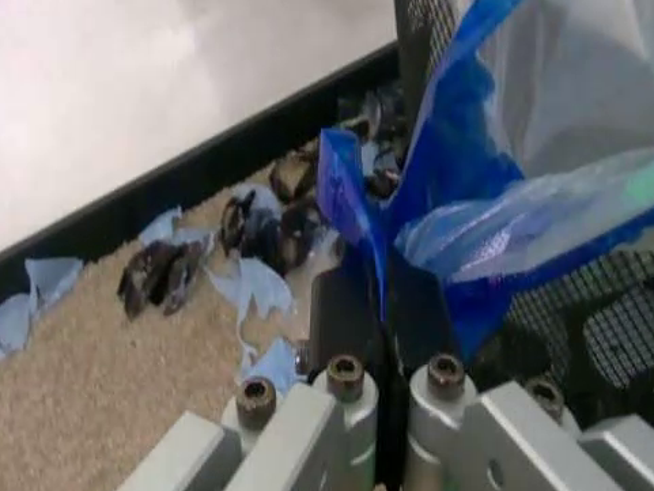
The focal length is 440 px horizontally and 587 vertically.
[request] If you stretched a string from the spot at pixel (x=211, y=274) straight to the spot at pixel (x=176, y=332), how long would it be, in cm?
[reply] 5.5 cm
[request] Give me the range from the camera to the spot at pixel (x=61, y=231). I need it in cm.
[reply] 45.1 cm
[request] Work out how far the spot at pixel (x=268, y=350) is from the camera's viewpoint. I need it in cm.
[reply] 37.3 cm
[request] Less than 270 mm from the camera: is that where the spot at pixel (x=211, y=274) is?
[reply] no
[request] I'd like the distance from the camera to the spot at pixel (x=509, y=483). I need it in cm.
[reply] 6.6 cm
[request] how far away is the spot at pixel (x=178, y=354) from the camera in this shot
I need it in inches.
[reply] 15.5 in
